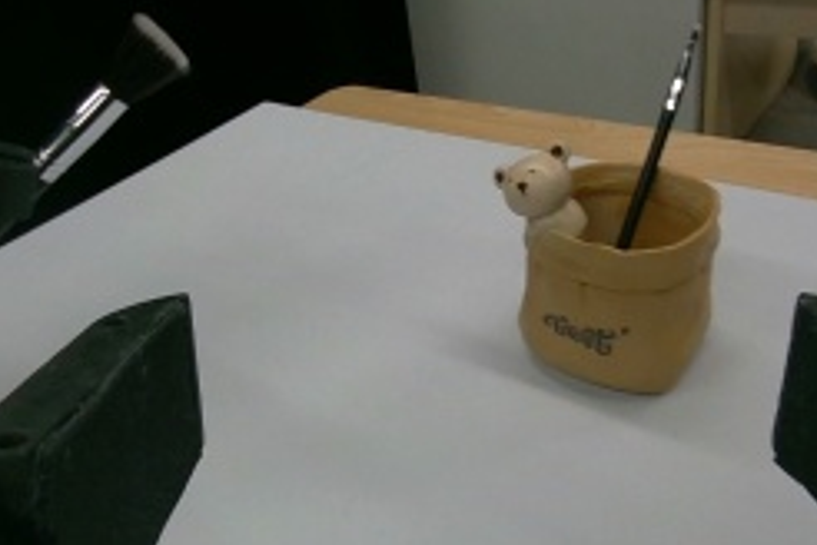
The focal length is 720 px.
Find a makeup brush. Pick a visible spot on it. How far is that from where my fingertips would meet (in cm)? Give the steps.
Where the fingertips would meet: pixel (479, 340), depth ≈ 11.2 cm
Makeup brush: pixel (147, 61), depth ≈ 28.2 cm
Ahead = object depth - fingertip depth = 28.2 - 11.2 = 17.0 cm
Right of the fingertips ≈ -11.6 cm
Down from the fingertips ≈ -9.7 cm
Straight-line distance = √(ahead² + right² + down²) = √(17.0² + (-11.6)² + (-9.7)²) = 22.8 cm
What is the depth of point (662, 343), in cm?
29.0
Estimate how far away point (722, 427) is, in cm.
28.9
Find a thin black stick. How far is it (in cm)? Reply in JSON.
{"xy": [639, 204], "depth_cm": 30.8}
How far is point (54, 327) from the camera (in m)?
0.43
